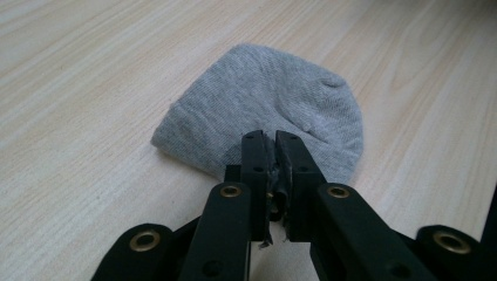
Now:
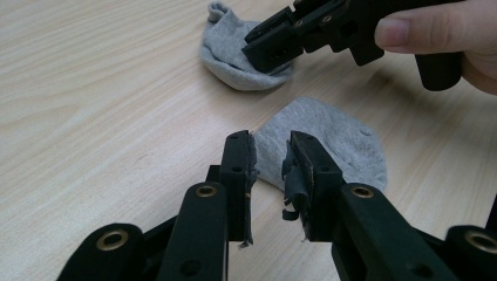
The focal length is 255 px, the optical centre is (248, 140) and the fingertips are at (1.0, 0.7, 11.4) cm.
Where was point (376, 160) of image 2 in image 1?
[349, 121]
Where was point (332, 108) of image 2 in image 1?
[283, 54]
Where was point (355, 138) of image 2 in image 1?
[316, 94]
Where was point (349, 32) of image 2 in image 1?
out of view
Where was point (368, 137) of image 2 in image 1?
[335, 90]
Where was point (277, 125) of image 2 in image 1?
[204, 92]
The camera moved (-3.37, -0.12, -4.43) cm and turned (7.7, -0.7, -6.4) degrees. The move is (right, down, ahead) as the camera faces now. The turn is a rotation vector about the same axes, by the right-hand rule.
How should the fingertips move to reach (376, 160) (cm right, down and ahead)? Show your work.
In image 1: (349, 121)
Lens distortion: small
With the camera's turn undone = (349, 121) rotated by (-7.7, 0.7, 6.4) degrees = (352, 167)
Disparity in x = 352 − 376 = -24 px
Pixels from centre = 352 − 248 = 104 px
Depth = (focal length × move right − pixels from centre × move ahead) / disparity = (255 × (-3.37) − 104 × (-4.43)) / (-24) = (-859.35 − (-460.72)) / (-24) = -398.63 / (-24) = 16.6 cm
Right of the camera = (x − centre x) × depth / focal length = (376 − 248) × 16.6 / 255 = 8.3 cm
Down from the camera = (y − centre y) × depth / focal length = (160 − 140) × 16.6 / 255 = 1.3 cm
From the fingertips = (right, down, depth) − fingertips = (8.3, 1.3, 16.6) − (1.0, 0.7, 11.4) = (7.3, 0.6, 5.2) cm
If I closed now, would that point be between the fingertips? no
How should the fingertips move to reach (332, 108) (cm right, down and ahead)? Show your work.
In image 1: (283, 54)
Lens distortion: small
With the camera's turn undone = (283, 54) rotated by (-7.7, 0.7, 6.4) degrees = (292, 95)
Disparity in x = 292 − 332 = -40 px
Pixels from centre = 292 − 248 = 44 px
Depth = (focal length × move right − pixels from centre × move ahead) / disparity = (255 × (-3.37) − 44 × (-4.43)) / (-40) = (-859.35 − (-194.92)) / (-40) = -664.43 / (-40) = 16.6 cm
Right of the camera = (x − centre x) × depth / focal length = (332 − 248) × 16.6 / 255 = 5.5 cm
Down from the camera = (y − centre y) × depth / focal length = (108 − 140) × 16.6 / 255 = -2.1 cm
From the fingertips = (right, down, depth) − fingertips = (5.5, -2.1, 16.6) − (1.0, 0.7, 11.4) = (4.5, -2.8, 5.2) cm
If I closed now, would that point be between the fingertips? no
